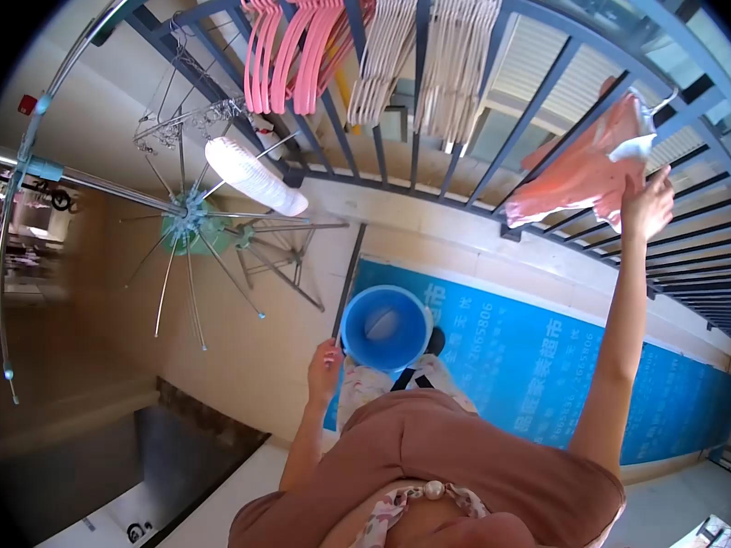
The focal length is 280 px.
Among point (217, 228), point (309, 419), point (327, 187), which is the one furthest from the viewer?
point (327, 187)

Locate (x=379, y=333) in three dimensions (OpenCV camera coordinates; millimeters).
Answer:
(61, 263, 1228)

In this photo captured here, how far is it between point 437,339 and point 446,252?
1.349ft

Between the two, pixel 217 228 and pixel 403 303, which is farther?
pixel 403 303

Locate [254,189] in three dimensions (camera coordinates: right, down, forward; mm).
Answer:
(-292, -226, 678)

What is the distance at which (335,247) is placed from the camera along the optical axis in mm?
1374

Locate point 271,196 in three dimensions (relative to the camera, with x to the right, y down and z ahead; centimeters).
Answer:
(-26.8, -22.1, 74.9)

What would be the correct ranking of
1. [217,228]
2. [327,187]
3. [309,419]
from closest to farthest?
[309,419], [217,228], [327,187]

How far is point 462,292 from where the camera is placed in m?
1.291

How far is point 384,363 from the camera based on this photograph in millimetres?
1098

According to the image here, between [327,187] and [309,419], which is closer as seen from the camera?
[309,419]

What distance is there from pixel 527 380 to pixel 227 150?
1.558 meters

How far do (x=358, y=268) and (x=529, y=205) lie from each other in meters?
0.848

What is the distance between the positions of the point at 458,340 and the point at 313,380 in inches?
37.23

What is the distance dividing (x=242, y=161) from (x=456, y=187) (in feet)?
3.321

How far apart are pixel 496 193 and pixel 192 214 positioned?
4.673ft

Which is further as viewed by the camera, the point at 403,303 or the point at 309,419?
the point at 403,303

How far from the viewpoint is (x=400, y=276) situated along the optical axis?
1.332 metres

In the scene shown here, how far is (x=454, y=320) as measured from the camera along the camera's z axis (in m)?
1.273

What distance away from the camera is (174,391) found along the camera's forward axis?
1.362m

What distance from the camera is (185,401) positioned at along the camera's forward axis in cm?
135.0

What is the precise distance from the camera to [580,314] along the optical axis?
1179mm

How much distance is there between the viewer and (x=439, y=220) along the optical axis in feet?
3.891
